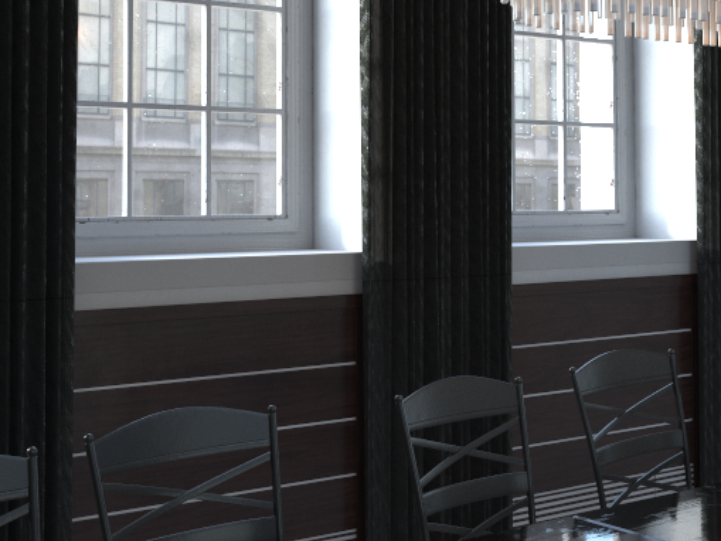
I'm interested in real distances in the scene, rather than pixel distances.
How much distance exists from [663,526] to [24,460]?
50.0 inches

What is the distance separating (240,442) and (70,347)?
0.94 m

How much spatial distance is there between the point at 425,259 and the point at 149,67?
1.07 m

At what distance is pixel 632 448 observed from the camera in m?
3.47

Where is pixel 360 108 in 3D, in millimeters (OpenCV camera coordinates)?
(-1, -511, 3946)

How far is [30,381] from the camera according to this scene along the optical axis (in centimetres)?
343

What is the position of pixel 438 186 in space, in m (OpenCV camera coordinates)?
(0.25, -0.27, 4.08)

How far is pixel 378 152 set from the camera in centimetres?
397

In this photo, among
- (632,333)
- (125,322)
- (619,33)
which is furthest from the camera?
(619,33)

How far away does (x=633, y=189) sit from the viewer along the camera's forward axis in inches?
202

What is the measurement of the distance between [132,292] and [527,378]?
1491 mm

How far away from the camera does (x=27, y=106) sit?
335cm

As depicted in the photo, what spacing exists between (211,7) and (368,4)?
0.55 m

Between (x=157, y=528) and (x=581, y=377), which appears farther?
(x=157, y=528)

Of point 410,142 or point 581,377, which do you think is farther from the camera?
point 410,142

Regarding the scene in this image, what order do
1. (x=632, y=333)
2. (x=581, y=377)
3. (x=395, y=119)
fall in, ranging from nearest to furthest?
1. (x=581, y=377)
2. (x=395, y=119)
3. (x=632, y=333)

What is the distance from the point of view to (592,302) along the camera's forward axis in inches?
180

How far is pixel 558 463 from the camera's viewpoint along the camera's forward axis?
4.50 metres

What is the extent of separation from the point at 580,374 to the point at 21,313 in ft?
4.84

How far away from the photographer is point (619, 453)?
3436mm

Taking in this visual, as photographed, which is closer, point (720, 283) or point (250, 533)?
point (250, 533)

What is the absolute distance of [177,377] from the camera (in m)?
3.71

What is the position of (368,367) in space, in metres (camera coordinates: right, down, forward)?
(0.03, 0.30, 3.97)
